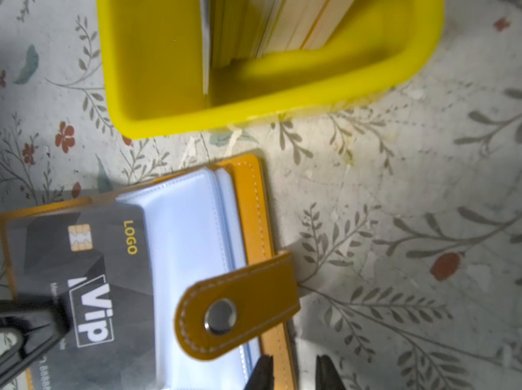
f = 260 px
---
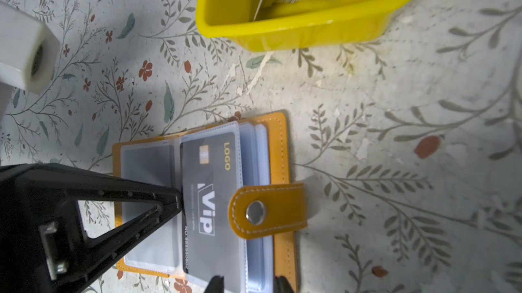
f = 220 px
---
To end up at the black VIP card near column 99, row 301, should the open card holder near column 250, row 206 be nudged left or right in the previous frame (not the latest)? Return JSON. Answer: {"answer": "left"}
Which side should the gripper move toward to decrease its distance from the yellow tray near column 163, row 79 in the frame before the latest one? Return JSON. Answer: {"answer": "left"}
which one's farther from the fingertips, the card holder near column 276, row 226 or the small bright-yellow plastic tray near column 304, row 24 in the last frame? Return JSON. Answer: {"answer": "small bright-yellow plastic tray"}
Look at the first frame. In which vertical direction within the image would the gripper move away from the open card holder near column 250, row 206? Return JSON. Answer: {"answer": "down"}
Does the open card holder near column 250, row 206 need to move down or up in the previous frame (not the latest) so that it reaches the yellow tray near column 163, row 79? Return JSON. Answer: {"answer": "up"}
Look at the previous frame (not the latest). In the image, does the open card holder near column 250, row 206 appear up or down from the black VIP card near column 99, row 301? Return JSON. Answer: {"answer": "up"}
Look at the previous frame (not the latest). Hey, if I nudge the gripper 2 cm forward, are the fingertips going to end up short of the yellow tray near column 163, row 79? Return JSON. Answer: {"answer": true}
